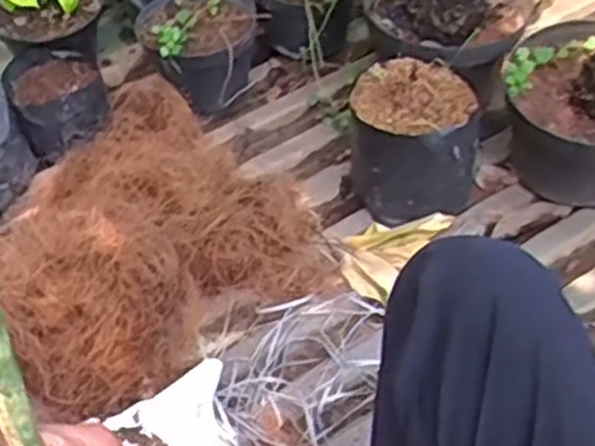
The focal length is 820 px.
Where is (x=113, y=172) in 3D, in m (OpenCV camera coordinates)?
(-0.231, -0.063, 1.016)

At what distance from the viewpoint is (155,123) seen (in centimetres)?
110.1

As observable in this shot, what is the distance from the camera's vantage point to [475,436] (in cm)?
51.3

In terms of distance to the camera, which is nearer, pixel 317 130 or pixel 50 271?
pixel 50 271

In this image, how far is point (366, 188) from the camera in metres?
1.03

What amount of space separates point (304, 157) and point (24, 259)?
443 mm

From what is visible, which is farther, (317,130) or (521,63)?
(317,130)

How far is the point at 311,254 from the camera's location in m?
1.00

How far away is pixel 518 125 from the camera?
102.7 cm

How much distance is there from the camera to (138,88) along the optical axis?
1.15 meters

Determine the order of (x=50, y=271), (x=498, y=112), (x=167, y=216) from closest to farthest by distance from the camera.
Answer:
1. (x=50, y=271)
2. (x=167, y=216)
3. (x=498, y=112)

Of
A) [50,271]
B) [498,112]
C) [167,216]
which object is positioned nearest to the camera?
[50,271]

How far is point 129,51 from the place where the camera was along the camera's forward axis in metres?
1.29

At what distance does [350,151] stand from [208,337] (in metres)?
0.32

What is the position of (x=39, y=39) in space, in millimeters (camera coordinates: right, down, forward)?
(-371, -264, 1164)

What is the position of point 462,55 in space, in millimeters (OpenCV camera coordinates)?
(209, -213, 1082)

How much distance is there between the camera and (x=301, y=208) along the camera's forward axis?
1060 mm

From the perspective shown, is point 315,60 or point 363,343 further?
point 315,60

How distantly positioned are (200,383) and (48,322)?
0.588 feet

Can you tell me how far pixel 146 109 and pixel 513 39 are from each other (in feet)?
1.61

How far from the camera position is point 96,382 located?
2.873 feet

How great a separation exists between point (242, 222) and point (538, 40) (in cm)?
43.4

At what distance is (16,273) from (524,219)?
2.066 feet
